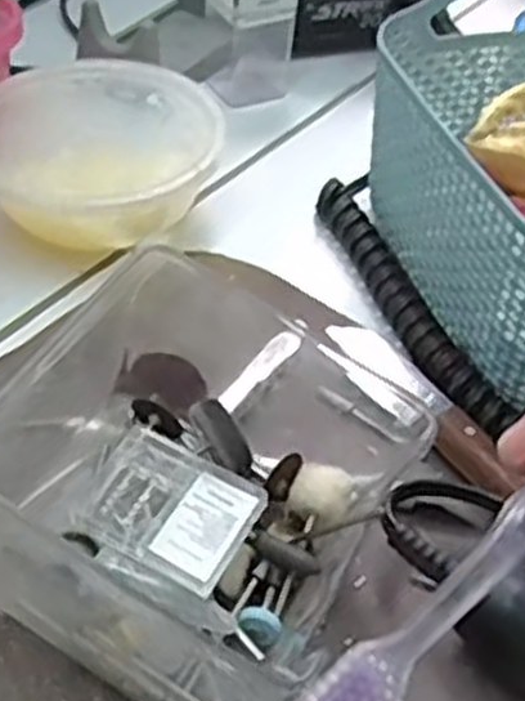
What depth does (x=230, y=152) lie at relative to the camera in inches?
19.24

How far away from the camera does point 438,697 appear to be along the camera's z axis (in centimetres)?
28.0

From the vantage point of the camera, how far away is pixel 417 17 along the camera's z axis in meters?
0.40

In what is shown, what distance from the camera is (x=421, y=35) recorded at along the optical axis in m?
0.41

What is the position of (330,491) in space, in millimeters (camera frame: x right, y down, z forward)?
(19, 40, 294)

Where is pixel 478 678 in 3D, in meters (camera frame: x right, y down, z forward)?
(0.059, 0.090, 0.285)

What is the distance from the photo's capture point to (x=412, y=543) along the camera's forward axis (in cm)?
29.2

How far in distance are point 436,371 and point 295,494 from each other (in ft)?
0.30

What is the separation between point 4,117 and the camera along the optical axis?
0.40m

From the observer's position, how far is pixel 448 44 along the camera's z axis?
16.35 inches

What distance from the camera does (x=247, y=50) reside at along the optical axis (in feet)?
1.69

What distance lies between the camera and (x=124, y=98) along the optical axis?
42.0 cm

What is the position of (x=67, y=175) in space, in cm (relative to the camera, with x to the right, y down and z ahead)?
(-7.5, -6.7, 38.5)
